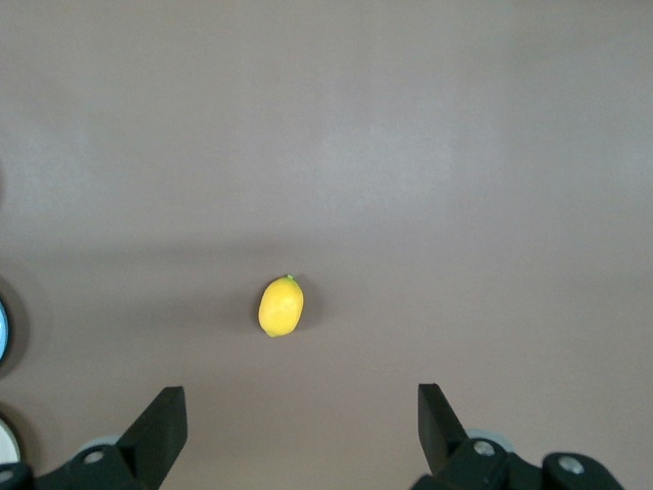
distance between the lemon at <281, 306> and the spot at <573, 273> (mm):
462
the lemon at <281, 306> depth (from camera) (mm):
552
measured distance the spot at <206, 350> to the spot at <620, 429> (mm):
697
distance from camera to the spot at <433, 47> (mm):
574
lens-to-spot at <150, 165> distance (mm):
581
